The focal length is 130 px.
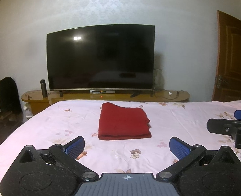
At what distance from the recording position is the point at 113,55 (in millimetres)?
1253

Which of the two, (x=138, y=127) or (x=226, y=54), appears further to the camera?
(x=226, y=54)

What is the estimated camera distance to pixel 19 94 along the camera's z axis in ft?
5.589

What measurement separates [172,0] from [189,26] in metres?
0.411

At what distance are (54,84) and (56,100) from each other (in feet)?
0.744

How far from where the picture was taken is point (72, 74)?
1.335m

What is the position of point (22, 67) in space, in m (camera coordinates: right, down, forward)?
(-1.542, -0.510, 1.561)

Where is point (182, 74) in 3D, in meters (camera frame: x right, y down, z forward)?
(0.789, -0.320, 1.524)

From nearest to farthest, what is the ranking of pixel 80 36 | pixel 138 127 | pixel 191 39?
pixel 138 127, pixel 80 36, pixel 191 39

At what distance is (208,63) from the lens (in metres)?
1.437

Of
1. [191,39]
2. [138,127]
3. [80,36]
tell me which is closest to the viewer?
[138,127]

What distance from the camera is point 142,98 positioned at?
129.0 cm

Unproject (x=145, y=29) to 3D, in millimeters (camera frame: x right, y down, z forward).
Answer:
(235, -680, 1145)

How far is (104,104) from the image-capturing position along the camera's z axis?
0.733m

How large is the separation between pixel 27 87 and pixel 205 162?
222.7cm

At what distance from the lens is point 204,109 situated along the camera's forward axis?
2.612 ft

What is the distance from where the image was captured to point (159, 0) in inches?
48.56

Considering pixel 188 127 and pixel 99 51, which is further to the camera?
pixel 99 51

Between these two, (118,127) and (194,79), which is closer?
(118,127)

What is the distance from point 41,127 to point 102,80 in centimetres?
88.4

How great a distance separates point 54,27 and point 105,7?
723 mm

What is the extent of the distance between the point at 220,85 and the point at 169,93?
31.51 inches

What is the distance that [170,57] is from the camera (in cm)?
147.1
